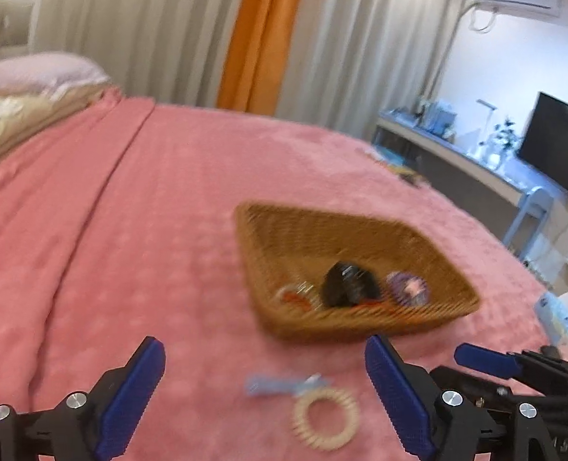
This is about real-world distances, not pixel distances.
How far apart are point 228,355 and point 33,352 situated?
0.546 feet

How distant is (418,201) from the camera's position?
82.6cm

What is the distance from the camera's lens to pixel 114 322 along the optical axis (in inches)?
8.58

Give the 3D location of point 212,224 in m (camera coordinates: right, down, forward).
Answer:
(-0.099, -0.008, 0.401)

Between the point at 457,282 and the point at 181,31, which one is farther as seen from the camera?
the point at 181,31

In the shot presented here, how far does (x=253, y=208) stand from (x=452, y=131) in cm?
238.1

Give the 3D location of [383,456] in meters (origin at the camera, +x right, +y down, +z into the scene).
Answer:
(0.083, 0.175, 0.173)

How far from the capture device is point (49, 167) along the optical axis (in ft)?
1.322

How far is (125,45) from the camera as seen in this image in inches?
55.64

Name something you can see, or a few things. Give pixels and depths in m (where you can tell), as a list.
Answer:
- pink blanket (73, 255): 0.269 m
- cream coil hair tie (325, 418)
- pale blue clip (283, 383): 0.217 m

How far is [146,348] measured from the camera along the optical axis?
9.3 cm

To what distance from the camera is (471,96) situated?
1.863 m

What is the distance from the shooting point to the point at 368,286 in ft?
1.022

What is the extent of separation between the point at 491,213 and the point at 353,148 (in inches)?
42.61

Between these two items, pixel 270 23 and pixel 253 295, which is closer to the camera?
pixel 253 295

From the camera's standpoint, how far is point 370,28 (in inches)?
71.88

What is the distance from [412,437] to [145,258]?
0.309 m

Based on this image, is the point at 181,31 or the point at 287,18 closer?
the point at 181,31
